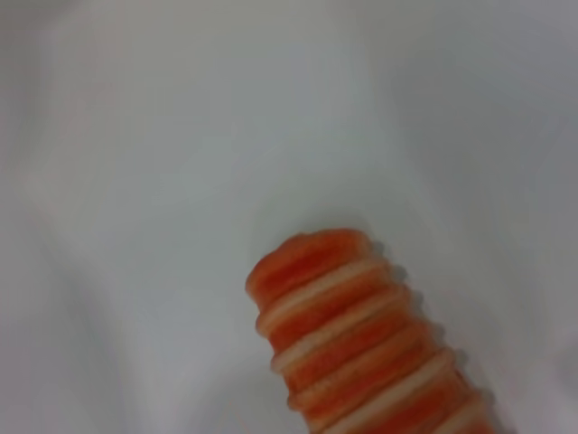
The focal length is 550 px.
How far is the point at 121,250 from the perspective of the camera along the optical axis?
9.69 inches

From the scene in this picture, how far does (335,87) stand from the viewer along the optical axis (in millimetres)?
255

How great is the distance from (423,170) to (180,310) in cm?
12.1

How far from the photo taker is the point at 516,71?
0.807ft

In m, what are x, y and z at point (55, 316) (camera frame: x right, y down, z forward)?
(-0.105, 0.043, 0.241)

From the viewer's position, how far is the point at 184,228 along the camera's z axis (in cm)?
24.5

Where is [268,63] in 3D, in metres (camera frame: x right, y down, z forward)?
(-0.013, -0.074, 0.263)

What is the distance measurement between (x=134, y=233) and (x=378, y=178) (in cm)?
11.2

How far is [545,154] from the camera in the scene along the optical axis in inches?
9.23

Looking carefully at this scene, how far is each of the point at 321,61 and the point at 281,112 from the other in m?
0.031

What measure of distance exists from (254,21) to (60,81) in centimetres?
10.1

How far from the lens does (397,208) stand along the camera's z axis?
236 millimetres

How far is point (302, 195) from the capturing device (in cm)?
24.2

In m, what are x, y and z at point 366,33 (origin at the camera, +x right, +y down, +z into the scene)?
(0.034, -0.087, 0.260)

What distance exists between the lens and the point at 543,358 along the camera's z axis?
21.4 centimetres

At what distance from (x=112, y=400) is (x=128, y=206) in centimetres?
8.4

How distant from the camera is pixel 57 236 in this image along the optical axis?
25.2 cm

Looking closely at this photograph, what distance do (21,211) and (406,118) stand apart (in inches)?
7.21
